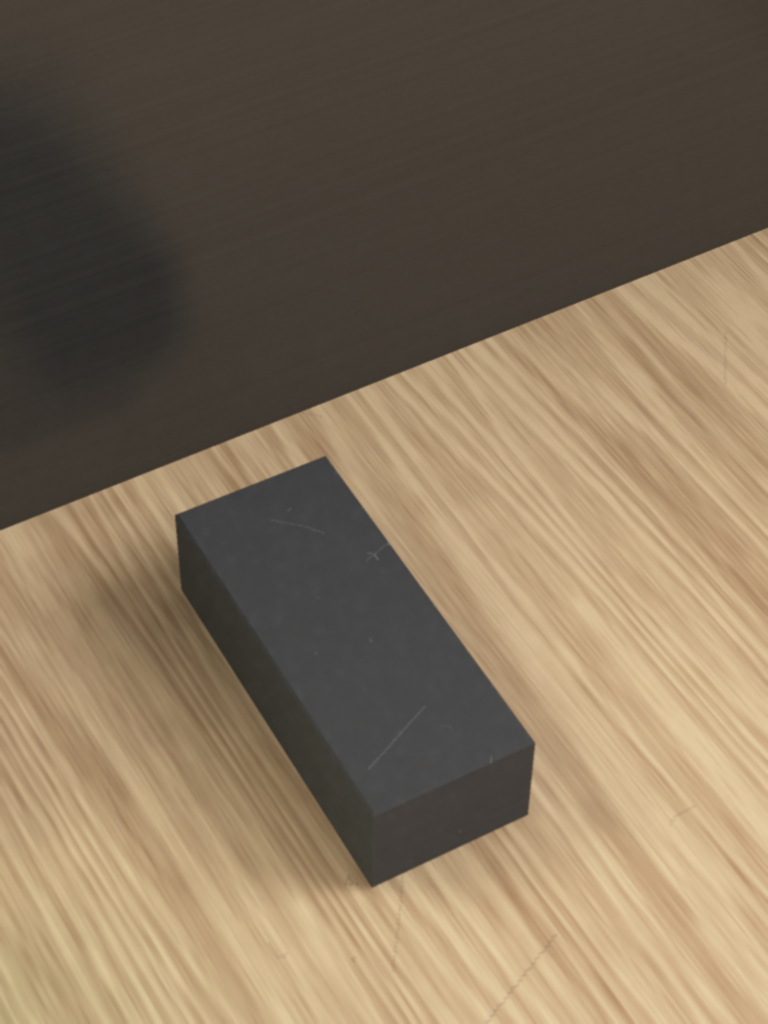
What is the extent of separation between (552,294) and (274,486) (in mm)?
114

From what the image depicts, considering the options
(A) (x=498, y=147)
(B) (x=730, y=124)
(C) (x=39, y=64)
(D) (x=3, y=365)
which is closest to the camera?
(C) (x=39, y=64)

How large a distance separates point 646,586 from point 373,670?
0.09 m

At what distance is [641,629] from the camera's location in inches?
20.67

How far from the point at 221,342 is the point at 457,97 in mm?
81

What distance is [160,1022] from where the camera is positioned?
0.46 metres

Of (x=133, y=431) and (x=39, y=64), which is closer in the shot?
(x=39, y=64)

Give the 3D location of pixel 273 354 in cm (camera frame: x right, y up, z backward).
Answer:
(-2.7, 3.9, -55.1)

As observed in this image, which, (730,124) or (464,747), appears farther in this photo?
(730,124)

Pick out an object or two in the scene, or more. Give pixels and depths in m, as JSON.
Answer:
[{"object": "block", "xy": [354, 670], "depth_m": 0.481}]

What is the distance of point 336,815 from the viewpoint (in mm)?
481

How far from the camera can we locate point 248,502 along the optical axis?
0.51m

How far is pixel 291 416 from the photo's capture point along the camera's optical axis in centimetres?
57.0

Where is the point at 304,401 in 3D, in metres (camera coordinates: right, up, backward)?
(-0.020, 0.028, -0.569)

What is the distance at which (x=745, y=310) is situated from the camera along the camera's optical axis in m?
0.60

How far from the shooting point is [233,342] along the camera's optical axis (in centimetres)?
54.1

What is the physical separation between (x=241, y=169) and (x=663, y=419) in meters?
0.13

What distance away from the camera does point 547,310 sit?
1.951 feet
